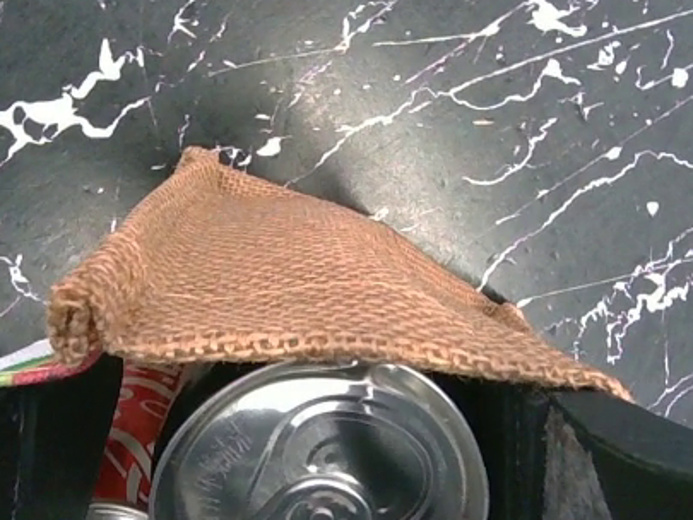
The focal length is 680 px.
* **camera proximity the spot at (110, 70) vs the spot at (223, 289):** The spot at (223, 289)
* **depth to the spot at (21, 139):** 23cm
* **the spot at (633, 361) distance from lens:** 27cm
* **the spot at (620, 76) depth (from camera):** 25cm
* **depth reading for the spot at (647, 178):** 26cm
* **camera depth of the spot at (433, 177):** 25cm
* **distance from the spot at (433, 177) to the spot at (620, 76):** 8cm
